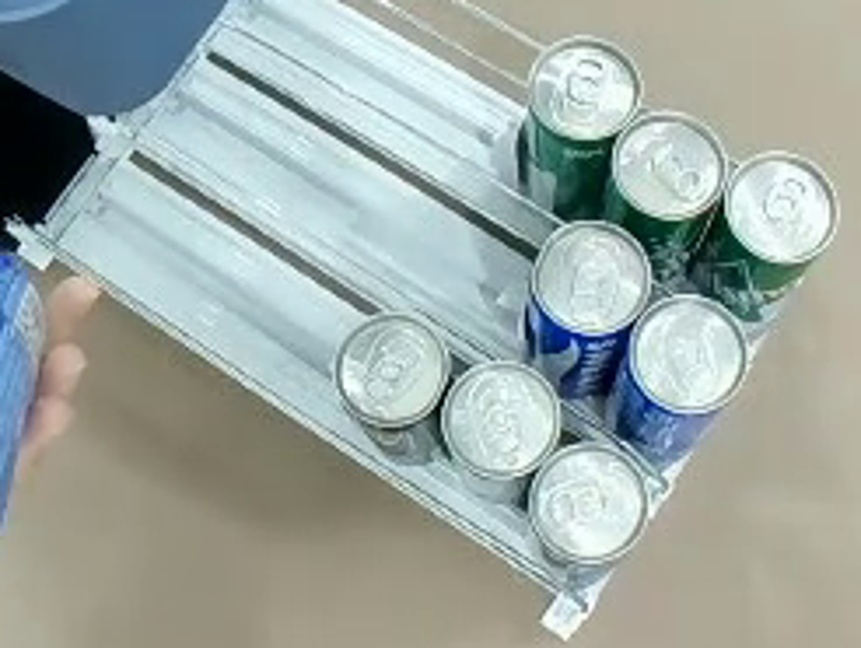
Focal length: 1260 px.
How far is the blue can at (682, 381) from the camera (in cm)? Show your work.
True size ≈ 4.6 cm
Endpoints: (632, 345), (720, 408)
Size in the image = sqrt((720 - 632)^2 + (408 - 345)^2) = 108 px
Distance from the camera = focal length * true size / size in the image = 1260 * 4.6 / 108 = 53.7 cm
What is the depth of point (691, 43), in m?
0.690
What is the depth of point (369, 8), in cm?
72.7
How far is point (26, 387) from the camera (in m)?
0.316
